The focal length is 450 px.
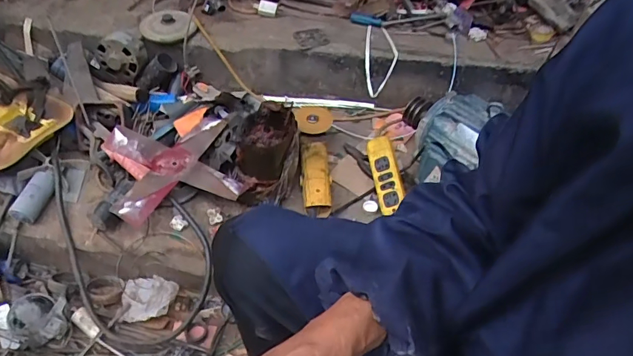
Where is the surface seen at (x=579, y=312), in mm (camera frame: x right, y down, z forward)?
(151, 77, 259)

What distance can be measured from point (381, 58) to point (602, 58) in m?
0.918

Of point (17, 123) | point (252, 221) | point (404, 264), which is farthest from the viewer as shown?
point (17, 123)

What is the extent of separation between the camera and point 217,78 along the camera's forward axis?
129.2cm

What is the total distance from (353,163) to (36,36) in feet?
3.274

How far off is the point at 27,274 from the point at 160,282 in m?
0.339

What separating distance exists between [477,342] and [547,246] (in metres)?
0.136

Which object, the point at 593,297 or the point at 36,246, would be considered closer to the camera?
the point at 593,297

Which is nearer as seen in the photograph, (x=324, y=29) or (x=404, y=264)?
(x=404, y=264)

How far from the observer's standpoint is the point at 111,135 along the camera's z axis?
1.026 m

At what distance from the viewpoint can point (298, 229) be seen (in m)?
0.506

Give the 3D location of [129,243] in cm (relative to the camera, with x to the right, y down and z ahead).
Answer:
(-39.2, 13.8, 94.8)

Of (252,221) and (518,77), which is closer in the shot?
(252,221)

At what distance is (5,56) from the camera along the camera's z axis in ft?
4.094

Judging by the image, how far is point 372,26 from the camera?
46.83 inches

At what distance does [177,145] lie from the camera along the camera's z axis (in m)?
1.008

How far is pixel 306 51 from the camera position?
1.186m

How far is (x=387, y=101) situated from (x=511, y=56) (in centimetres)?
33.0

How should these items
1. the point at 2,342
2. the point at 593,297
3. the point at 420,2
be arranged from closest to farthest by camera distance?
1. the point at 593,297
2. the point at 2,342
3. the point at 420,2

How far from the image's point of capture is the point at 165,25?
130.2 cm

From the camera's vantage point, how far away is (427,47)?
114.1cm

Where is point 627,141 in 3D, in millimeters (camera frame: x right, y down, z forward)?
(147, -17, 214)

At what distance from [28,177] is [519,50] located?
1.207m
